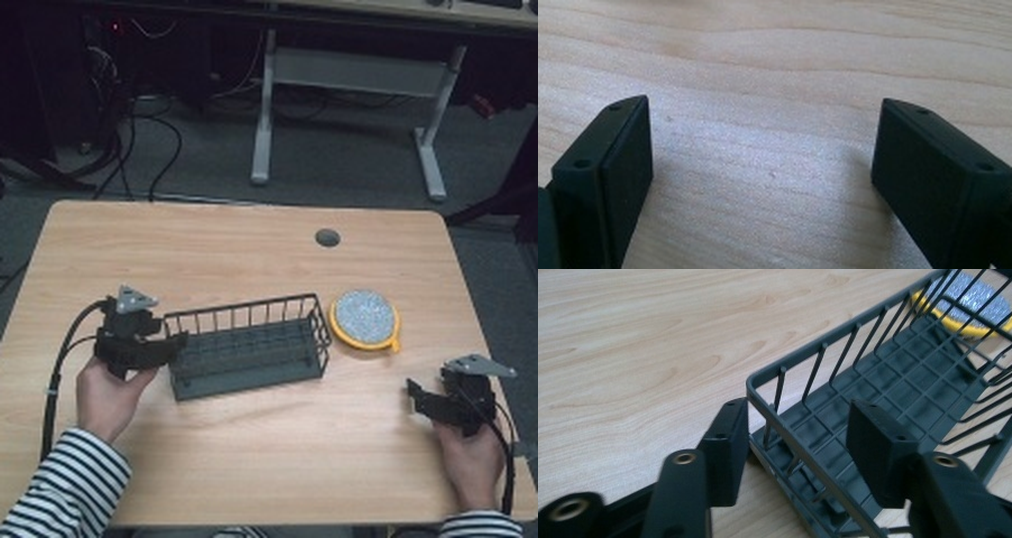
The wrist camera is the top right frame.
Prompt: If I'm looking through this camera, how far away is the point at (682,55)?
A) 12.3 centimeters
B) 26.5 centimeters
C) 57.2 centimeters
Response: A

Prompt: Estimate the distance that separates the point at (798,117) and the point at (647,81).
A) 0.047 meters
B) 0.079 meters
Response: A

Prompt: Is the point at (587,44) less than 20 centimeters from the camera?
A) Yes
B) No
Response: A

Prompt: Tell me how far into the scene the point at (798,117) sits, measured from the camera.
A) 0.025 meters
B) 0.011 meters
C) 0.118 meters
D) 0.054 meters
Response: C

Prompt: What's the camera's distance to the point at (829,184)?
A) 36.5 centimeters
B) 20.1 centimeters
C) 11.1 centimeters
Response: C

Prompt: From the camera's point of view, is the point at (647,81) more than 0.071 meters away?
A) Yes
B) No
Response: A

